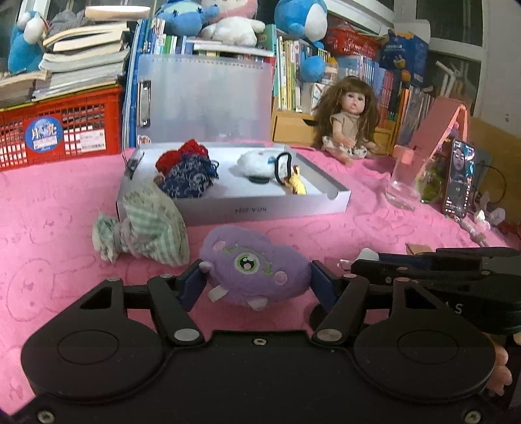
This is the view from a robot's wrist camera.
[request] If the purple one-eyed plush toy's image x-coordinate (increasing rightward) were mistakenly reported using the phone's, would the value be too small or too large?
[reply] too large
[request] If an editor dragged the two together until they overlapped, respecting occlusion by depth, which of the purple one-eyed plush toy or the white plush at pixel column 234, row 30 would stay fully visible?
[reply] the purple one-eyed plush toy
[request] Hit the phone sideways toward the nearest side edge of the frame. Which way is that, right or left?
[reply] right
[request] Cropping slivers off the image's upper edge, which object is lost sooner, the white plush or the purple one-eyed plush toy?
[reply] the white plush
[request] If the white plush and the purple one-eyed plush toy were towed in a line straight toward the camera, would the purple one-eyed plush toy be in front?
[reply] yes
